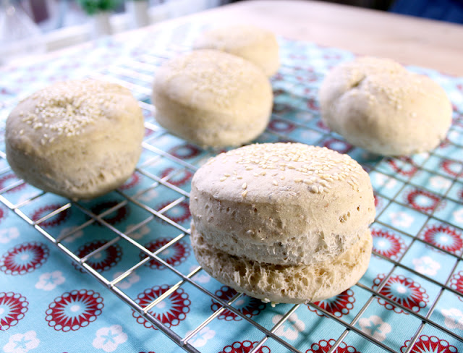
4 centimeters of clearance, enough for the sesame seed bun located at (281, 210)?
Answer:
no
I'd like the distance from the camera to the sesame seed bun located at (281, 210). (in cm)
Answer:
About 29.2 centimeters.
